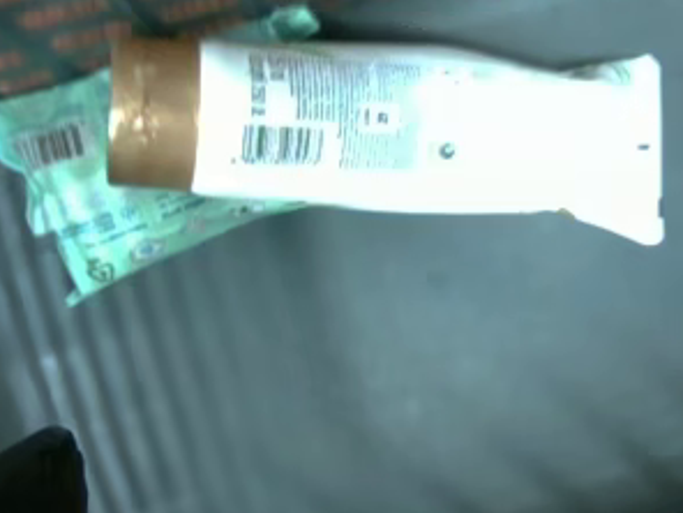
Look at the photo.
Query: Tell me how long the gold cap is, end to end. Tell me briefly.
Result: Probably 4.3 cm.
Query: Could you estimate how far the teal packet is from the camera? Tell me briefly.
Result: Depth: 26.0 cm.
Query: Grasp planning: width of the gold cap? Tell me briefly.
Result: 2.4 cm
Query: Depth to the gold cap, please. Tell me briefly.
Result: Around 22.0 cm.
